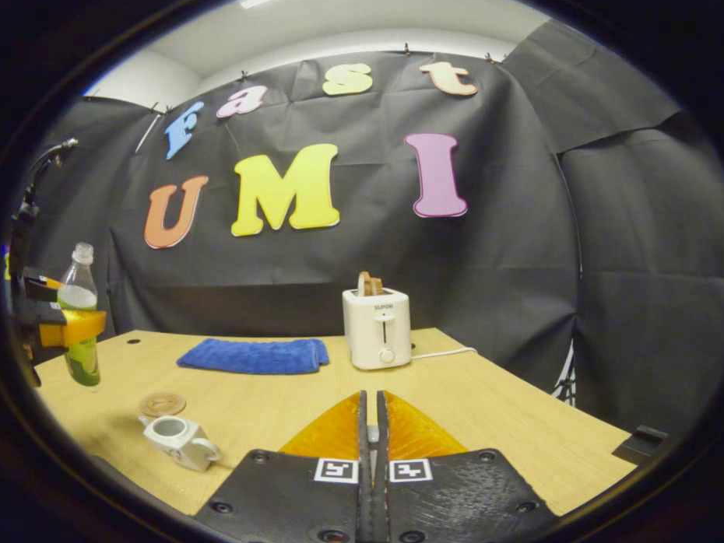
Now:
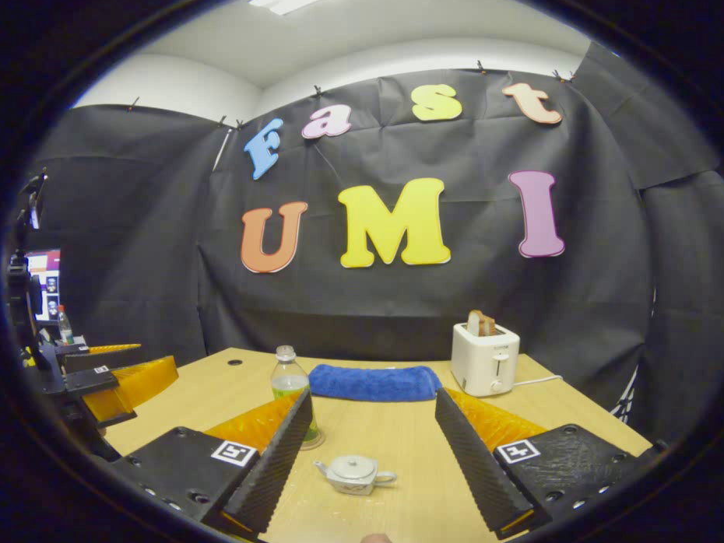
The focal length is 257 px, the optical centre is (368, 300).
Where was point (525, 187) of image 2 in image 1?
[422, 148]
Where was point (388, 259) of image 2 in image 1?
[276, 224]
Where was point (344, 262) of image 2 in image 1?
[234, 231]
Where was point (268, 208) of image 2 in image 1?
[173, 185]
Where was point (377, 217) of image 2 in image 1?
[269, 184]
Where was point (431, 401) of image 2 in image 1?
[312, 374]
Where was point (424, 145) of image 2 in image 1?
[327, 116]
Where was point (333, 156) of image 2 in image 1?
[238, 131]
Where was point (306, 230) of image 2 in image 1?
[203, 202]
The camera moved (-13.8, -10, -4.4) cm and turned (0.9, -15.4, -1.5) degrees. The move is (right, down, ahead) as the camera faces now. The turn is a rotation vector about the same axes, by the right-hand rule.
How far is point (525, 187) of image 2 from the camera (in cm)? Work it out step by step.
Match in image 1: (422, 148)
Lens distortion: too large to triangulate
Depth by eye ≈ 61.9 cm
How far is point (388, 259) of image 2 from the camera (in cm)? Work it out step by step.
Match in image 1: (276, 224)
Lens distortion: too large to triangulate
Depth by eye ≈ 81.0 cm
